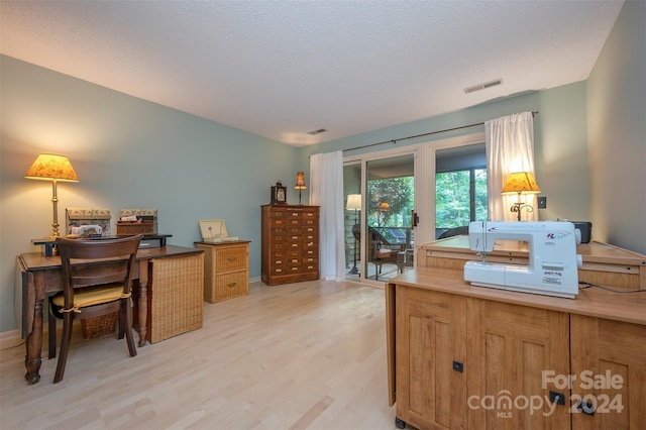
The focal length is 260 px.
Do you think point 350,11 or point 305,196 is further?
point 305,196

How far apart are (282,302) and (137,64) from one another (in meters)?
2.87

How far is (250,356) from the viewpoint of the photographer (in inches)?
78.0

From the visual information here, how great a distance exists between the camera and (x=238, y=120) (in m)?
3.69

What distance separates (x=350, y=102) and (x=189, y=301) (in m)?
2.76

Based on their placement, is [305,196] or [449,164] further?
[305,196]

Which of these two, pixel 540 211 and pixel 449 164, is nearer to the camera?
pixel 540 211

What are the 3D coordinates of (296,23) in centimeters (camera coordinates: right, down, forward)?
(-19, -137, 185)

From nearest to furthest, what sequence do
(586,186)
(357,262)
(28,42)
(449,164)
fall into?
(28,42), (586,186), (449,164), (357,262)

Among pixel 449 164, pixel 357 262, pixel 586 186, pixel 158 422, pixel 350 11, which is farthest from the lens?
pixel 357 262

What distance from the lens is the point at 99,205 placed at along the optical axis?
272cm

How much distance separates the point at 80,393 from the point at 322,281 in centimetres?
319

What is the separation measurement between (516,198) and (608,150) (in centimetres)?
87

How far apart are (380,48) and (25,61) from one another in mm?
3136

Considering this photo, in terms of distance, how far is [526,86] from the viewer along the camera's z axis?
2701mm

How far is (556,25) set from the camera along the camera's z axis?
6.07ft

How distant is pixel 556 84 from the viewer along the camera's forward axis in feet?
8.68

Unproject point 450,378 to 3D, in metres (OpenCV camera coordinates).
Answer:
(0.58, 0.75, 1.18)

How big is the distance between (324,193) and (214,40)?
291cm

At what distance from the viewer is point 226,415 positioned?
140cm

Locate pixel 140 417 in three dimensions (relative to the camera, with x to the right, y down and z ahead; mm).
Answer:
(-971, 1079, 1375)

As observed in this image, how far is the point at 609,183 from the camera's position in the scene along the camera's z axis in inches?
80.5

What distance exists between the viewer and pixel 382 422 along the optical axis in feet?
4.47
